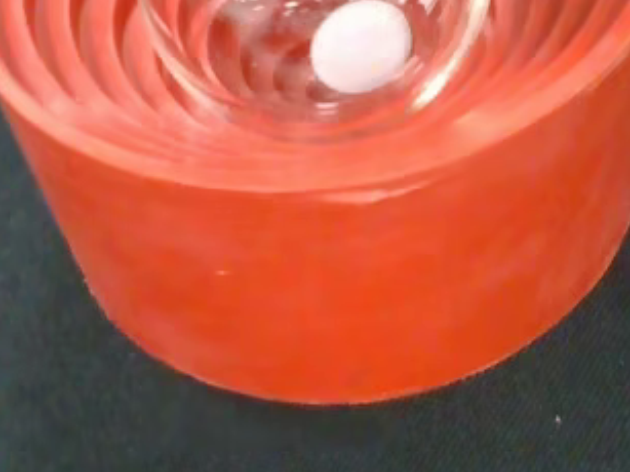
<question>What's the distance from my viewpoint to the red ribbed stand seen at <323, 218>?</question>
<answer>14.4 centimeters</answer>
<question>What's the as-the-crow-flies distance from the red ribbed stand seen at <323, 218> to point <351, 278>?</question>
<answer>1.3 centimeters</answer>
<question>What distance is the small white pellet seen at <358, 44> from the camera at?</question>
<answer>15.7 centimeters</answer>
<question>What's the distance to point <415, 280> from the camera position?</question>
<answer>15.7 centimeters</answer>
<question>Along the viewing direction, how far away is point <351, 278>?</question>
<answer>15.5 centimeters</answer>
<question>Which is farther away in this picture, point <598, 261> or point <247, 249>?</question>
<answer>Point <598, 261></answer>
